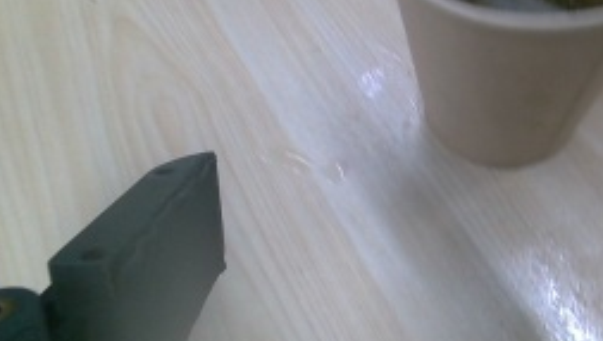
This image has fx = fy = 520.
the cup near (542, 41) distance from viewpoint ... 92mm
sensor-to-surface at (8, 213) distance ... 203mm
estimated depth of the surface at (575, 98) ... 119mm
